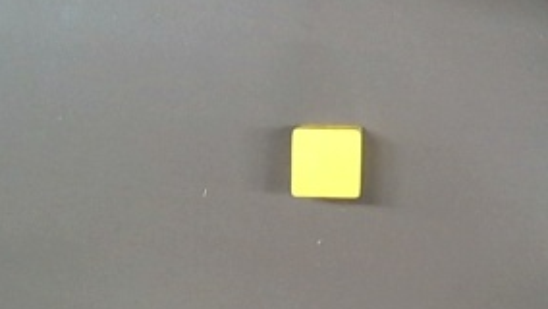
To grasp the block at (325,165), the gripper must open about 5.4 centimetres.
